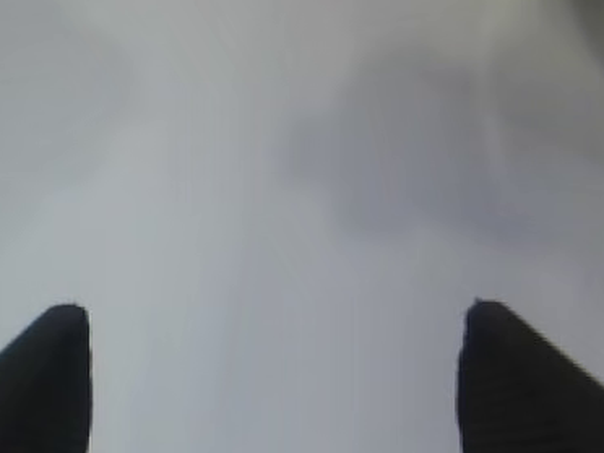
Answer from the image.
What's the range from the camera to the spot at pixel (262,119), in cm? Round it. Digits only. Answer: 28
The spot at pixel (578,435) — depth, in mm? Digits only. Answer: 86
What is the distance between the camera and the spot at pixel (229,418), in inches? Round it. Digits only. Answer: 11
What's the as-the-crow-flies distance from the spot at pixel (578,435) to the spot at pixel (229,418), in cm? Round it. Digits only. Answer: 19
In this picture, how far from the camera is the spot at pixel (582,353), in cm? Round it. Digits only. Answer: 28
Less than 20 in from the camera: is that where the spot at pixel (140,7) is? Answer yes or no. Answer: Yes.
